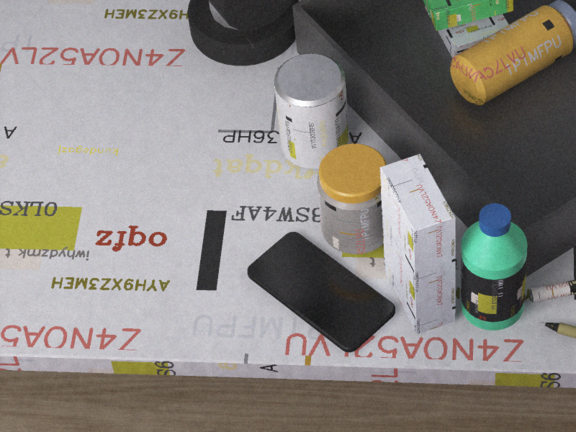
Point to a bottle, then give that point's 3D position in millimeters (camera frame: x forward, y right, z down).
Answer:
(493,270), at (1732, 196, 52)

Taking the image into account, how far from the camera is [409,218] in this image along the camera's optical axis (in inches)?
66.50

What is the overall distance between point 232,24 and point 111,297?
34.0 centimetres

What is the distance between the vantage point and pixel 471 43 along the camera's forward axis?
2011 millimetres

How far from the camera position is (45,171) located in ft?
6.496

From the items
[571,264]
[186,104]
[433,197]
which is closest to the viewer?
[433,197]

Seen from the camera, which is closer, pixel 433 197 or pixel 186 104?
pixel 433 197

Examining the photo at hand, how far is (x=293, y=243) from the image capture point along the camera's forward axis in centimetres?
188.6

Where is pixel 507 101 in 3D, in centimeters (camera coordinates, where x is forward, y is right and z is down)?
(199.0, 24.0, -12.6)

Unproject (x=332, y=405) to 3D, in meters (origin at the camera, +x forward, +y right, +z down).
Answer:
(2.667, 0.065, 0.277)

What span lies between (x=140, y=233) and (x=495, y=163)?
384mm

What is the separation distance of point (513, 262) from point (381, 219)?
0.170 metres

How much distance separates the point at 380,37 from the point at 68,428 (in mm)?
908

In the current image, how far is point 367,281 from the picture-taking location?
1.860m

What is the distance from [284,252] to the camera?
188.0 centimetres

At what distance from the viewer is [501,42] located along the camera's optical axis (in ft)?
6.434

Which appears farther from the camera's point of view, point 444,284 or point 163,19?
point 163,19

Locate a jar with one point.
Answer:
[515, 52]

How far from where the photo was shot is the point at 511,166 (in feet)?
6.345
